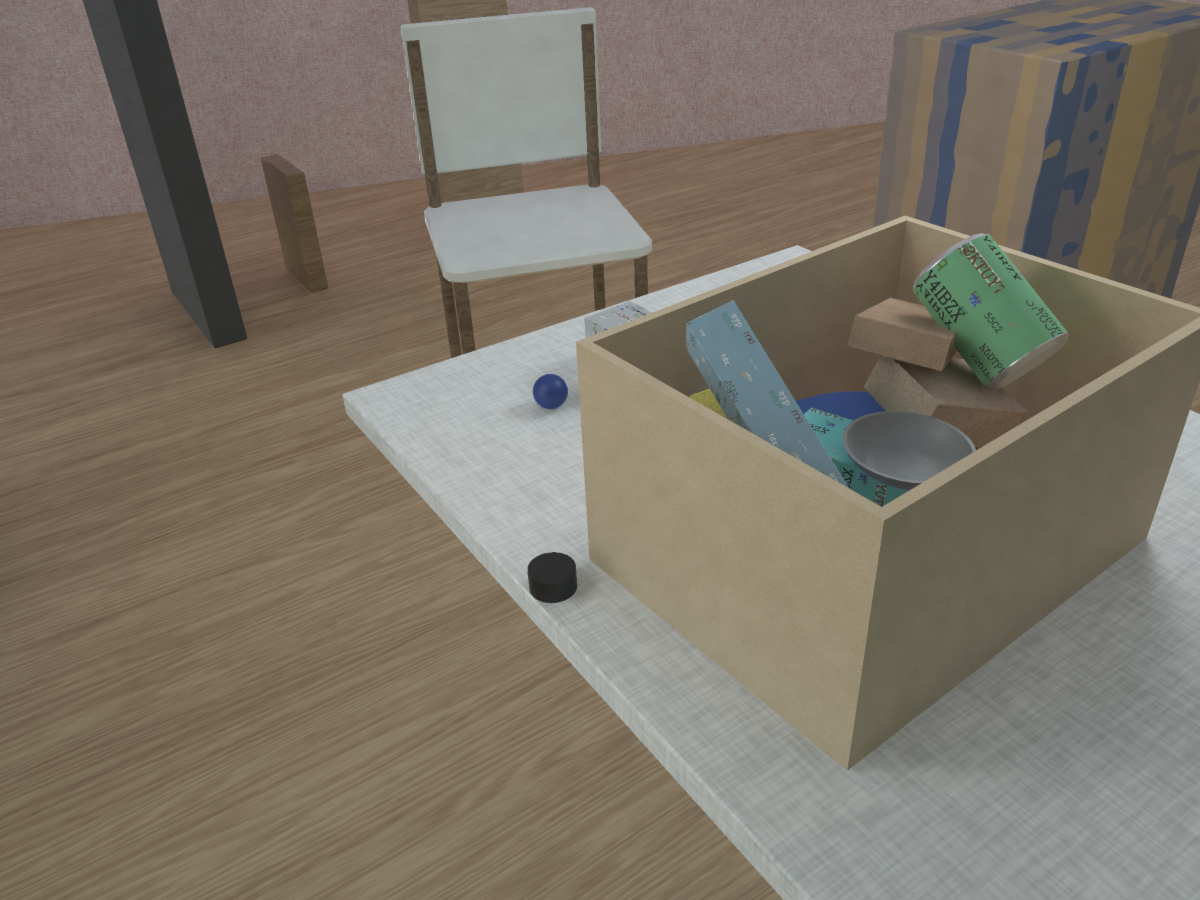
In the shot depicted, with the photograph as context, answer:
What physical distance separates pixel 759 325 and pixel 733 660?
0.30 m

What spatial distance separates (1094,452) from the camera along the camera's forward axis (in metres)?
0.72

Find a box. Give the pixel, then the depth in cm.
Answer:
(903, 334), 77.2 cm

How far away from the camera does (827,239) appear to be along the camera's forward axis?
3.21 meters

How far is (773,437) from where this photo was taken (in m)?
0.69

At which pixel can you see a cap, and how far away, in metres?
(552, 577), 0.837 metres

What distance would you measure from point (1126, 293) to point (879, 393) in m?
0.21

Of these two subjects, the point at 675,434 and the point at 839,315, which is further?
the point at 839,315

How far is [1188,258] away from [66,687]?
3.13 m

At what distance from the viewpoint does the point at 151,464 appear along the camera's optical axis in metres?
2.25

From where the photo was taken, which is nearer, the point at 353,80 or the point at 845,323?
the point at 845,323

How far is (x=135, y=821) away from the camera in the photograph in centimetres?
145.0

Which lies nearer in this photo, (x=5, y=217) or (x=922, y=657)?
(x=922, y=657)

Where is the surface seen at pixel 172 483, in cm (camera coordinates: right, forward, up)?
(-95.0, 218.6, -7.4)

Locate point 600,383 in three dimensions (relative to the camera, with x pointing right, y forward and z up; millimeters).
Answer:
(0, 761, 51)

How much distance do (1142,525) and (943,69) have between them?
50.33 inches

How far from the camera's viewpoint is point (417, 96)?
2.12 m

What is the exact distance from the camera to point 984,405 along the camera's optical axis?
2.570 feet

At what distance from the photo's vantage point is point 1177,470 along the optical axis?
96.4cm
